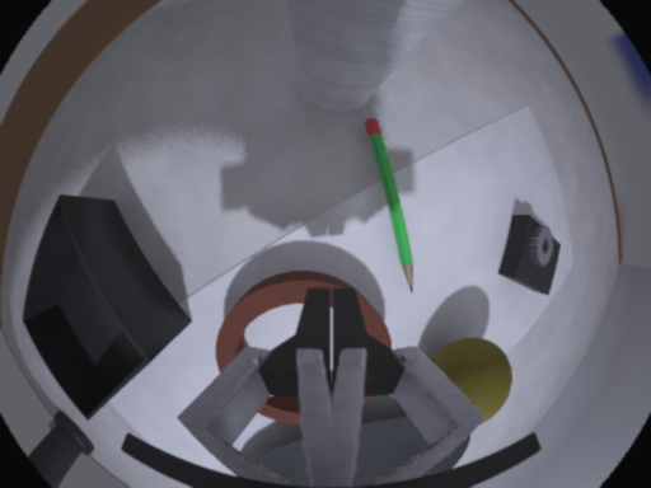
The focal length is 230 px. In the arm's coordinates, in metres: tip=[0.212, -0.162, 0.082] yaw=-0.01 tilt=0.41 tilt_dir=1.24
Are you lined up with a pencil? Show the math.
Pencil: at (392, 198)
Going straight down, the gripper lands at: (325, 288)
Error right in the image ≈ 0.041 m
Error up in the image ≈ 0.044 m
Image right, in the arm's axes = (cos(yaw), sin(yaw)) = (cos(-0.01), sin(-0.01)) = (1.000, -0.010)
Image up, in the arm's axes = (-sin(yaw), cos(yaw)) = (0.010, 1.000)
Move = error right × image right + error up × image up = 0.041 × (1.000, -0.010) + 0.044 × (0.010, 1.000) = (0.041, 0.044) m
New position = tip + move = (0.212, -0.162) + (0.041, 0.044) = (0.253, -0.118) m
Distance to move = √(0.041² + 0.044²) = 0.060 m
Lined up (within 0.02 m)? 0.060 ≥ 0.02, so no
